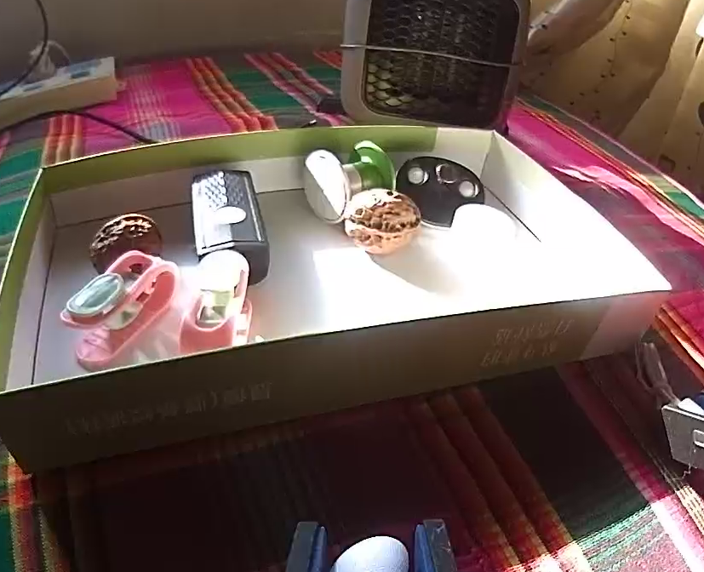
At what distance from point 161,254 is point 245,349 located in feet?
0.356

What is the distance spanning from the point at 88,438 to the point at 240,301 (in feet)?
0.212

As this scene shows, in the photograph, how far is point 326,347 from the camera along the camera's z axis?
13.9cm

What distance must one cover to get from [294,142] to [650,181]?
30.5 centimetres

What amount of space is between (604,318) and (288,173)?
0.164 meters

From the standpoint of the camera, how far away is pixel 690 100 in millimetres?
735

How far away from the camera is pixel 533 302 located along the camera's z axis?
0.157 meters

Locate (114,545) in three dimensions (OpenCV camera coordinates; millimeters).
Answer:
(-65, 66, 118)

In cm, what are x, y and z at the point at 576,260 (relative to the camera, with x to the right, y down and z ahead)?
(10.6, -1.6, 23.5)

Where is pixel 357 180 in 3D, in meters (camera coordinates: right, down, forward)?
(0.003, -0.049, 0.238)

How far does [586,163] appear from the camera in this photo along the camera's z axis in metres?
0.380

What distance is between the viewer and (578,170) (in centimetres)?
36.3

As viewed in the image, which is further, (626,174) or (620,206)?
(626,174)

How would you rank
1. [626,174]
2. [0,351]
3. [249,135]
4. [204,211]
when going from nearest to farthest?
[0,351], [204,211], [249,135], [626,174]

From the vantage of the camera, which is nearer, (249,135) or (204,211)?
(204,211)

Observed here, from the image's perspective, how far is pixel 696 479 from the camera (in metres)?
0.154

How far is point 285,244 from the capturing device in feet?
0.749

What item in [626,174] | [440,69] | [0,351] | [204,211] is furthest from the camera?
[626,174]

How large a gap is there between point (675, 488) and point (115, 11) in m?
0.637

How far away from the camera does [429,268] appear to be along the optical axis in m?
0.226

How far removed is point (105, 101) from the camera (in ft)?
1.273

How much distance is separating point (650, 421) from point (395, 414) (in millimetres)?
102

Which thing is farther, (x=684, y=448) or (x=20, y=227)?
(x=20, y=227)
